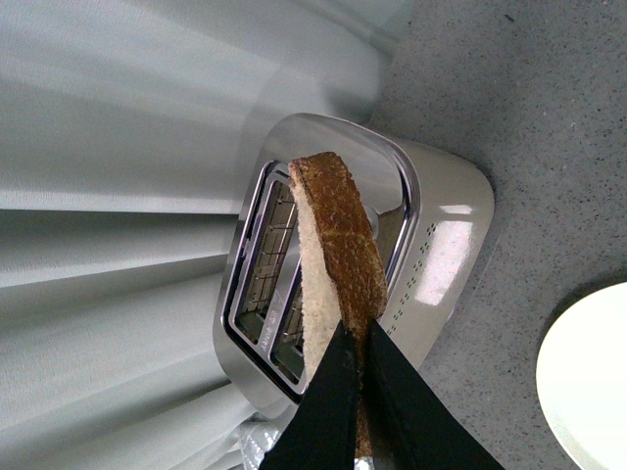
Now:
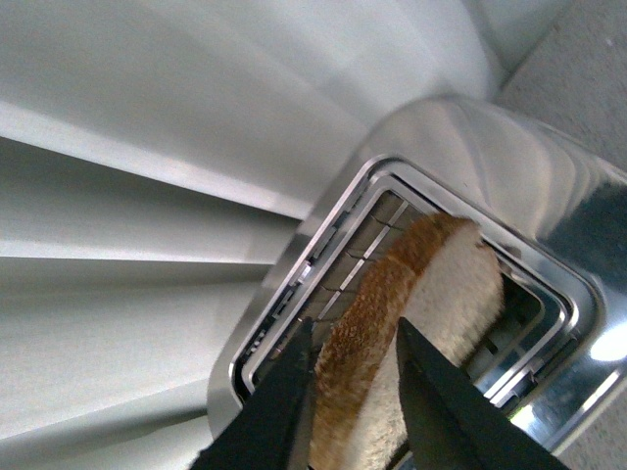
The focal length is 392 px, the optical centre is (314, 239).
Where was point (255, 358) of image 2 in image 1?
[233, 309]
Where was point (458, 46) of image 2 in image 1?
[332, 61]
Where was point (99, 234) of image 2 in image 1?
[117, 253]
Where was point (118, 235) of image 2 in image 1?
[129, 251]
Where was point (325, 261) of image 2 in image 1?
[255, 236]
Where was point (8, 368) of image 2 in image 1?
[86, 345]
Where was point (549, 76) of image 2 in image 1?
[412, 60]
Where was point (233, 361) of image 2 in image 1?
[222, 315]
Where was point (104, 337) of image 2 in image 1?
[139, 320]
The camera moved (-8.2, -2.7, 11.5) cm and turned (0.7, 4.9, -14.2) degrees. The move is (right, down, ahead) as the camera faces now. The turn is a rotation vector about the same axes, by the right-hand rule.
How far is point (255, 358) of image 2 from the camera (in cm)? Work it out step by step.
Same point in image 1: (233, 309)
Lens distortion: small
Corrected for the turn = (233, 309) rotated by (-0.7, -4.9, 14.2) degrees = (182, 289)
Disparity in x = 182 - 255 = -73 px
Pixels from centre = 182 - 314 = -132 px
Depth = (focal length * move right - pixels from centre * move ahead) / disparity = (392 * (-8.2) - (-132) * 11.5) / (-73) = (-3214.4 - (-1518)) / (-73) = -1696.4 / (-73) = 23.2 cm
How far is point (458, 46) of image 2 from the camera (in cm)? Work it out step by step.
Same point in image 1: (332, 61)
Lens distortion: small
Corrected for the turn = (332, 61) rotated by (-0.7, -4.9, 14.2) degrees = (341, 73)
Disparity in x = 341 - 458 = -117 px
Pixels from centre = 341 - 314 = 27 px
Depth = (focal length * move right - pixels from centre * move ahead) / disparity = (392 * (-8.2) - 27 * 11.5) / (-117) = (-3214.4 - 310.5) / (-117) = -3524.9 / (-117) = 30.1 cm
